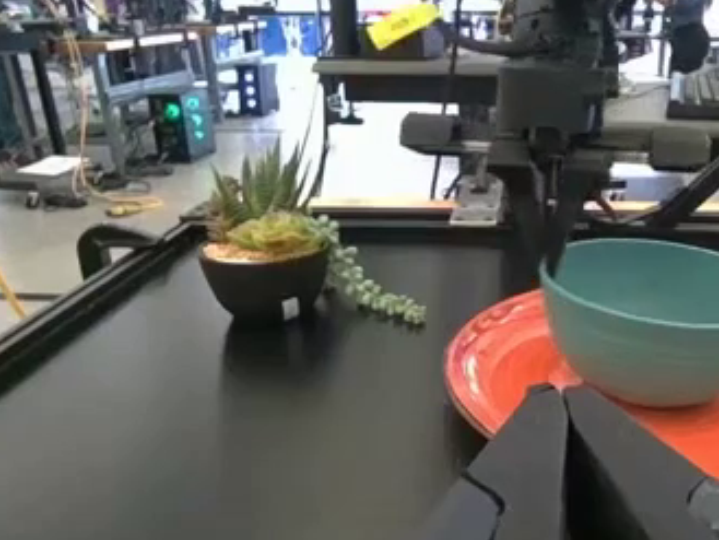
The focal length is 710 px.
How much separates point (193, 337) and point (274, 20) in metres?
5.222

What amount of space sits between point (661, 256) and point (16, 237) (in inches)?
156.43

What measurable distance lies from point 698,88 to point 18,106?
4595 millimetres

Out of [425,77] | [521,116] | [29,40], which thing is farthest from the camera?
[29,40]

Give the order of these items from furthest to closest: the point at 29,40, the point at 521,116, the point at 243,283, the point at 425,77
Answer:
the point at 29,40
the point at 425,77
the point at 243,283
the point at 521,116

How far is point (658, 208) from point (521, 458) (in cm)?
70.9

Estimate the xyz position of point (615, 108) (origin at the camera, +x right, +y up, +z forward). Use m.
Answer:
(0.422, 0.270, 1.127)

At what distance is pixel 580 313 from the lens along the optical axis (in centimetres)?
37.8

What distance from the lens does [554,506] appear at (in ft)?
0.217

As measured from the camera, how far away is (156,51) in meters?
5.258

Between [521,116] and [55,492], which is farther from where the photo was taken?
[55,492]

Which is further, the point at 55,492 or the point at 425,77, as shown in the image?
the point at 425,77

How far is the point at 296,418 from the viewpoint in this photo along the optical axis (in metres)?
0.454

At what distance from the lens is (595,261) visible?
464mm

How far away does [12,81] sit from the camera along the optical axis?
15.526 ft

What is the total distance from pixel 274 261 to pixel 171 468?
0.186m

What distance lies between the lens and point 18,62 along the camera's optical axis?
4.667 meters

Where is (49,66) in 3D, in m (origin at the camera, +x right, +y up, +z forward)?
(-1.949, 1.302, 5.065)

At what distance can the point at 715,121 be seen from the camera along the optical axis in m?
0.997

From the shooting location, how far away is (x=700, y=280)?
447 millimetres

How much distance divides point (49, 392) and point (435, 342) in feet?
0.867

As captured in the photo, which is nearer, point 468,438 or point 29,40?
point 468,438

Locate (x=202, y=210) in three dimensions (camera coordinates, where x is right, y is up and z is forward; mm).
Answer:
(-168, 64, 830)
